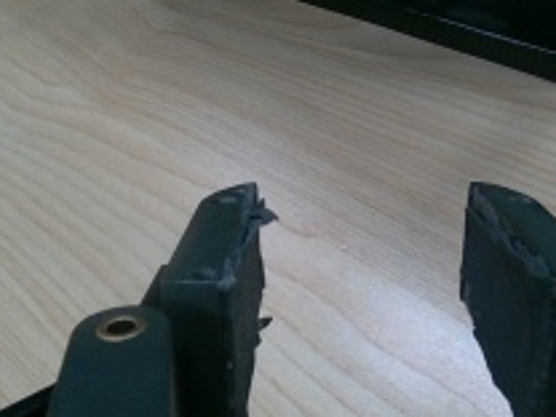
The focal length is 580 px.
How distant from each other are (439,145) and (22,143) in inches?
7.20

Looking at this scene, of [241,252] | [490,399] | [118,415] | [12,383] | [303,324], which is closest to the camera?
[118,415]

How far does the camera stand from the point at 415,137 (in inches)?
8.07

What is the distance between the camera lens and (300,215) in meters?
0.202

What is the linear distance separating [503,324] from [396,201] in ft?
0.366

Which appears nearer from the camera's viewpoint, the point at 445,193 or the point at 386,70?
the point at 445,193

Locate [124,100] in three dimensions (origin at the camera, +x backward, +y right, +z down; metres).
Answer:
(-0.262, -0.068, -0.048)

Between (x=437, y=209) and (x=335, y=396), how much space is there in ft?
0.222

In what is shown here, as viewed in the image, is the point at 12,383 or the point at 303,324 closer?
the point at 303,324

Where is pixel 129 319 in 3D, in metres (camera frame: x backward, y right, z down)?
(-0.073, -0.018, 0.014)

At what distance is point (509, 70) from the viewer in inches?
8.21

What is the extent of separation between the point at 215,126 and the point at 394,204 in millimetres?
84

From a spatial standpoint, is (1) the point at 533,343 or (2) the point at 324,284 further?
(2) the point at 324,284

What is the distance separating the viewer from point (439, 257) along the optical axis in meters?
0.178

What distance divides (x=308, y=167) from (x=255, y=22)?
0.091 meters

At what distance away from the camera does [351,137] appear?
21.4 centimetres

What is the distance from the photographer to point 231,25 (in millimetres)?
269

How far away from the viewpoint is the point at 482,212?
92 millimetres

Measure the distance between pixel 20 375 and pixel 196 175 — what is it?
0.302 ft

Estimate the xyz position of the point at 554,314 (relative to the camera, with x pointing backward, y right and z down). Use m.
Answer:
(-0.070, 0.034, 0.013)

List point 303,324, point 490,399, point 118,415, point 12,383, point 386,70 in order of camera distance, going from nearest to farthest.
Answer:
point 118,415, point 490,399, point 303,324, point 12,383, point 386,70

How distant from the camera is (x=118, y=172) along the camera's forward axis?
23.9 centimetres

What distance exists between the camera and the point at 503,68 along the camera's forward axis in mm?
210
